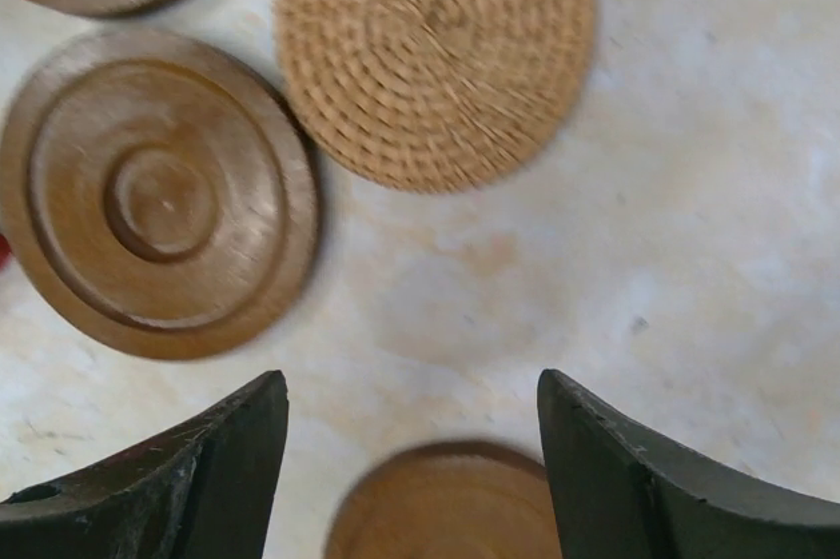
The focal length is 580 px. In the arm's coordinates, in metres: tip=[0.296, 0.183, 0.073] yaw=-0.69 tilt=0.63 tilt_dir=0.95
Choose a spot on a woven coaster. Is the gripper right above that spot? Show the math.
Woven coaster: pixel (437, 66)
Spot straight below the gripper: (423, 322)
Gap right in the image ~ 0.004 m
Gap up in the image ~ 0.084 m
Image right, in the arm's axes = (cos(yaw), sin(yaw)) = (cos(-0.69), sin(-0.69)) = (0.771, -0.637)
Image up, in the arm's axes = (-sin(yaw), cos(yaw)) = (0.637, 0.771)
Move = gap right * image right + gap up * image up = 0.004 * (0.771, -0.637) + 0.084 * (0.637, 0.771) = (0.057, 0.062) m
Goal = tip + move = (0.296, 0.183) + (0.057, 0.062) = (0.353, 0.245) m
Distance to move = sqrt(0.057**2 + 0.062**2) = 0.084 m
Lined up (within 0.02 m)? 0.084 >= 0.02, so no
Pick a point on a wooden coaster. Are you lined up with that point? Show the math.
Wooden coaster: pixel (158, 194)
Spot straight below the gripper: (423, 322)
Gap right in the image ~ -0.089 m
Gap up in the image ~ 0.045 m
Image right, in the arm's axes = (cos(yaw), sin(yaw)) = (cos(-0.69), sin(-0.69)) = (0.771, -0.637)
Image up, in the arm's axes = (-sin(yaw), cos(yaw)) = (0.637, 0.771)
Move = gap right * image right + gap up * image up = -0.089 * (0.771, -0.637) + 0.045 * (0.637, 0.771) = (-0.040, 0.091) m
Goal = tip + move = (0.296, 0.183) + (-0.040, 0.091) = (0.256, 0.274) m
Distance to move = sqrt((-0.040)**2 + 0.091**2) = 0.099 m
Lined up (within 0.02 m)? 0.099 >= 0.02, so no
